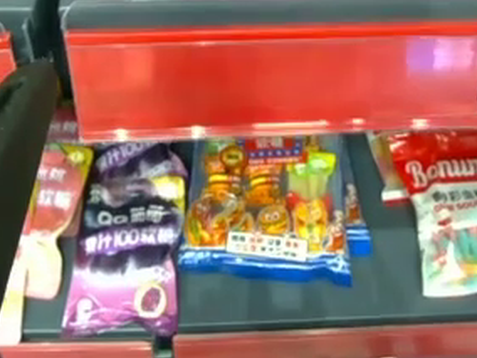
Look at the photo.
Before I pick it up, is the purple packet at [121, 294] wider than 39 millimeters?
Yes.
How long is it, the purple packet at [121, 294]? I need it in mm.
134
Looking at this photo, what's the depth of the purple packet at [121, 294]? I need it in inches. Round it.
19
